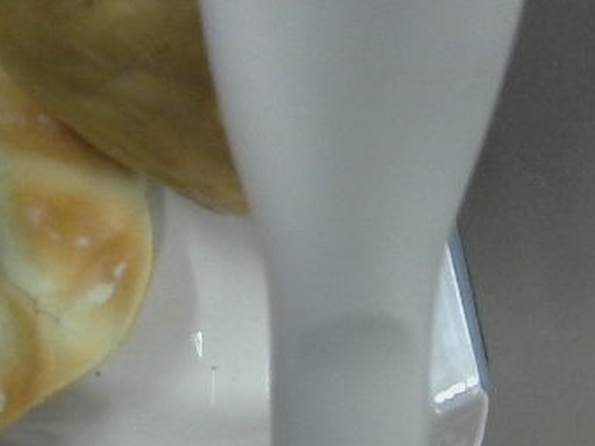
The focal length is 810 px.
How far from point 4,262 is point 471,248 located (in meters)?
0.120

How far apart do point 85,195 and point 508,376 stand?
0.432 ft

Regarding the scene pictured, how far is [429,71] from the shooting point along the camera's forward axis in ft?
0.382

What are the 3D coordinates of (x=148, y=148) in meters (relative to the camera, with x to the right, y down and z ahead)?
(-0.027, -0.013, 0.147)

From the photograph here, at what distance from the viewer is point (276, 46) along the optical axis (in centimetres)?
11.5

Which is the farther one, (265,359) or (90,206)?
(265,359)

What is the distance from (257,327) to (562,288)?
0.284 ft

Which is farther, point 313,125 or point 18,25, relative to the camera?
point 18,25

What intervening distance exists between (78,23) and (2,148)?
1.73 inches

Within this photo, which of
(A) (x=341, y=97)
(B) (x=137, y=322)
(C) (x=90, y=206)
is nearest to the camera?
(A) (x=341, y=97)

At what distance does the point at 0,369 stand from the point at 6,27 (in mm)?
75

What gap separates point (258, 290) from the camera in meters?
0.204

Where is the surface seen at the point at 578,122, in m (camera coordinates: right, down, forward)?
(0.073, -0.026, 0.214)

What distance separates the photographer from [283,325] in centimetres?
12.7

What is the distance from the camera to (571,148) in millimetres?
216

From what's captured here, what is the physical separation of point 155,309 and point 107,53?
0.290 feet

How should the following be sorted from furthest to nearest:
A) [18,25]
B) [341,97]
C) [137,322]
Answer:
[137,322], [18,25], [341,97]

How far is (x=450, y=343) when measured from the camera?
0.744 feet

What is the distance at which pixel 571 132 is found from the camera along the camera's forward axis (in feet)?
0.704

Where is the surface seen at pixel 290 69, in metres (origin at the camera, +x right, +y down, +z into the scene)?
(-0.001, -0.021, 0.115)

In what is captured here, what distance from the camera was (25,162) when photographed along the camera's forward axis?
0.546 ft

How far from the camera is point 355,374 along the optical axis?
0.407 ft
